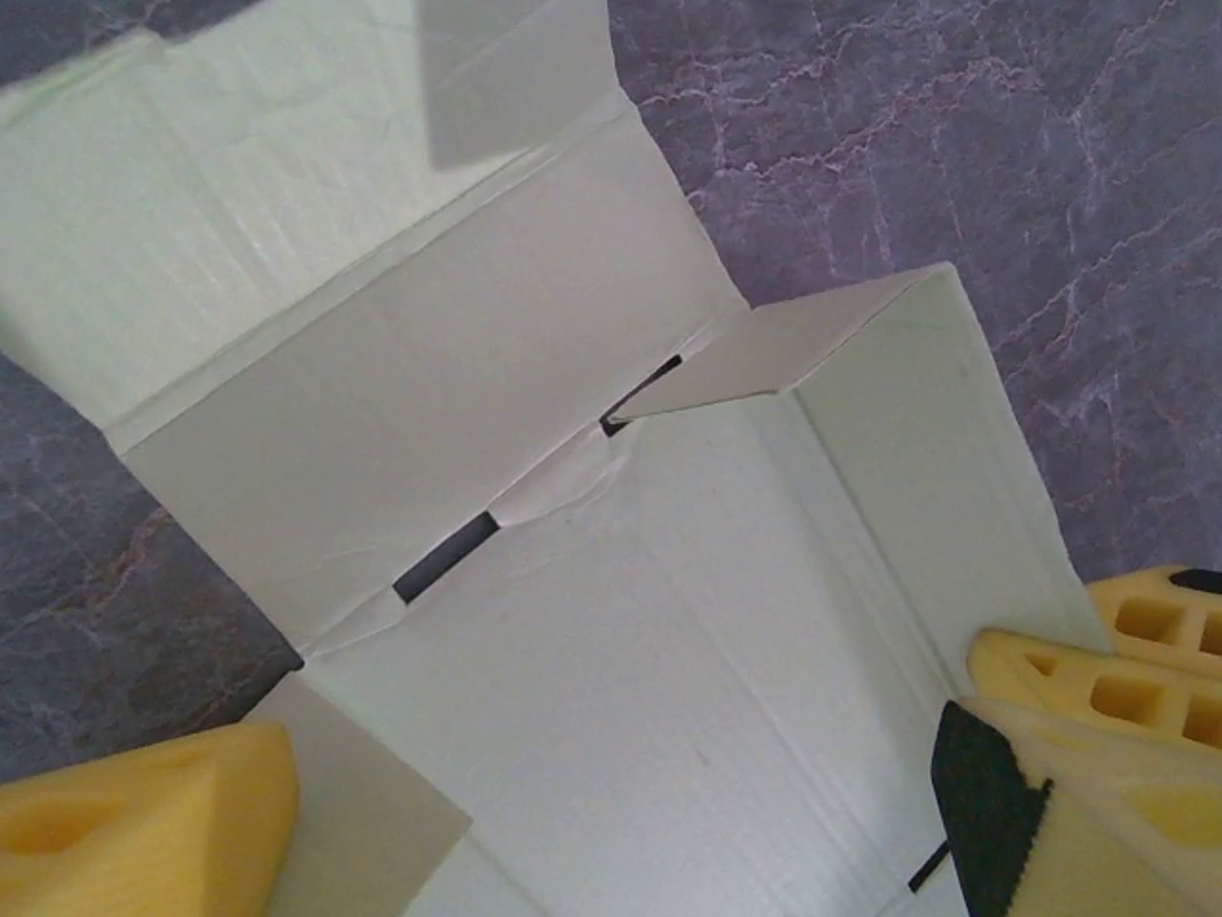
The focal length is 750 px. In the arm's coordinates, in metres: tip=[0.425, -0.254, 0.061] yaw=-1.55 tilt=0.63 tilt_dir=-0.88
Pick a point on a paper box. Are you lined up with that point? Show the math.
Paper box: at (573, 631)
Spot straight below the gripper: (489, 641)
Offset right in the image: about 0.016 m
Offset up in the image: about 0.000 m
Image right, in the arm's axes = (cos(yaw), sin(yaw)) = (cos(-1.55), sin(-1.55)) = (0.021, -1.000)
Image up, in the arm's axes = (-sin(yaw), cos(yaw)) = (1.000, 0.021)
Move = offset right * image right + offset up * image up = 0.016 * (0.021, -1.000) + 0.000 * (1.000, 0.021) = (0.000, -0.016) m
Target = tip + move = (0.425, -0.254) + (0.000, -0.016) = (0.425, -0.270) m
Distance to move = sqrt(0.000^2 + (-0.016)^2) = 0.016 m
Lined up (within 0.02 m)? 0.016 < 0.02, so yes
